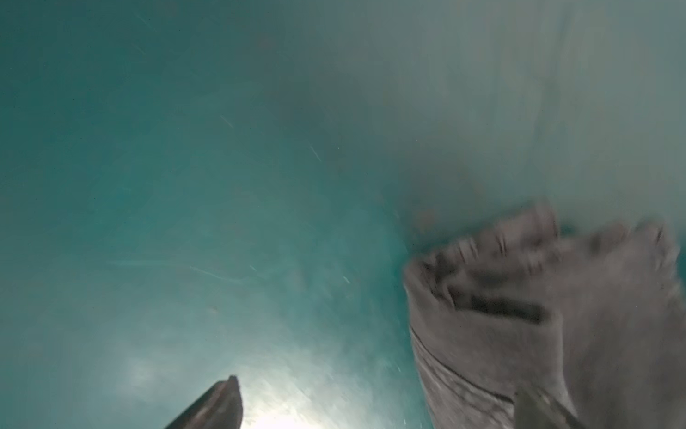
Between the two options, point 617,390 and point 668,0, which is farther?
point 668,0

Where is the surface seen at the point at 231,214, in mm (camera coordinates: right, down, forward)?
(-71, 1, 216)

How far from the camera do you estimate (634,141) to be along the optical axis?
0.734 ft

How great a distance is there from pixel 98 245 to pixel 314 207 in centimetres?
13.5

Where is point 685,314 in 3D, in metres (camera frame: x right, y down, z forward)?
(0.274, 0.075, 0.212)

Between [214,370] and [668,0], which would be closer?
[214,370]

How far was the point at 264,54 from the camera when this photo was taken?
0.23m

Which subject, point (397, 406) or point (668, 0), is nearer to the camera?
point (397, 406)

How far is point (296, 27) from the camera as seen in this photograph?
0.23 meters

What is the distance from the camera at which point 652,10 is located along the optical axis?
23.3 cm

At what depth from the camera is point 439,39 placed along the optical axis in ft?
0.75

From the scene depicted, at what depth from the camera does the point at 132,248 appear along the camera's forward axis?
0.21 m

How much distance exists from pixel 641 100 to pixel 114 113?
0.39m

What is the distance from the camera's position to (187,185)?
0.713 ft

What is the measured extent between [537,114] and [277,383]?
0.857ft

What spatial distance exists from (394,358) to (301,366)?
63 mm

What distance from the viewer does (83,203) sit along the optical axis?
8.51 inches

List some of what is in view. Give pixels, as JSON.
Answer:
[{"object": "roll", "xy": [481, 341]}]
